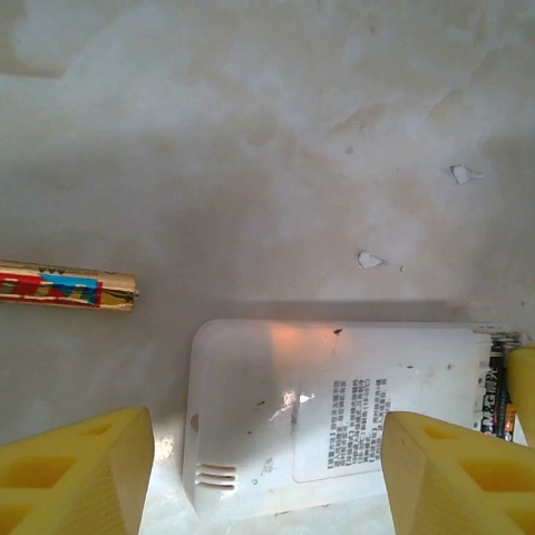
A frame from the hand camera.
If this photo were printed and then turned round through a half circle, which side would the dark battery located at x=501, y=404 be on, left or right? left
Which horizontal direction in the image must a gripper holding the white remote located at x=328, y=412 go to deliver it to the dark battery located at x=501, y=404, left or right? right
